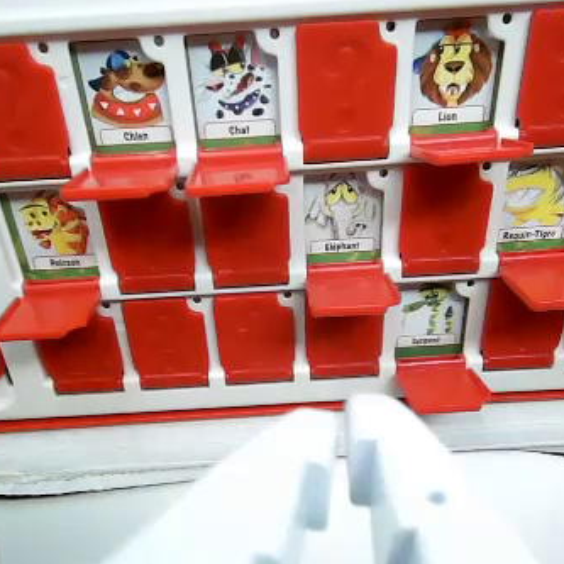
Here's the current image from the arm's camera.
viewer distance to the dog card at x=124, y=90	17.3 centimeters.
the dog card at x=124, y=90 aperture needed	2.5 centimeters.
